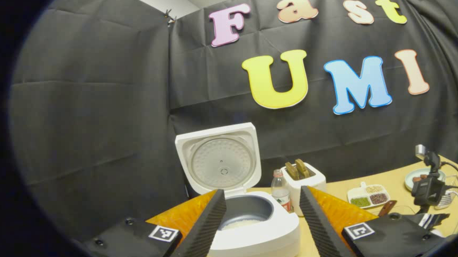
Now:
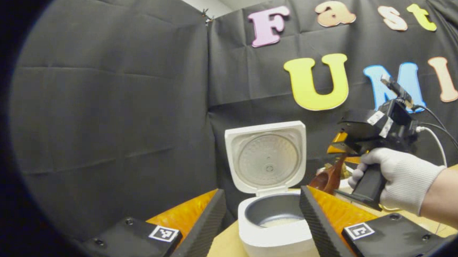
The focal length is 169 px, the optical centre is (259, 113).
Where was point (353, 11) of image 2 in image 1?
[316, 6]
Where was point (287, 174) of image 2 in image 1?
[243, 176]
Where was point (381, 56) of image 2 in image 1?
[343, 50]
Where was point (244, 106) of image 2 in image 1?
[203, 107]
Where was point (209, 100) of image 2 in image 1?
[170, 103]
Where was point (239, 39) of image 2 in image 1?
[199, 39]
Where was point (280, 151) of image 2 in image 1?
[233, 154]
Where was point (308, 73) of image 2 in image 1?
[266, 71]
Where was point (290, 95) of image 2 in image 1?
[249, 94]
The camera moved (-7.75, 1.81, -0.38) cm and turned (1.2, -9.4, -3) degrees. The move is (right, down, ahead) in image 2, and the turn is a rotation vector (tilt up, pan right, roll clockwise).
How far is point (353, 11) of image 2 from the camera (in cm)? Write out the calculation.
In image 1: (316, 6)
Lens distortion: too large to triangulate
Estimated depth: about 79.5 cm
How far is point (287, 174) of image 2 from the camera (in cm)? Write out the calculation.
In image 1: (243, 176)
Lens distortion: too large to triangulate
Estimated depth: about 57.2 cm
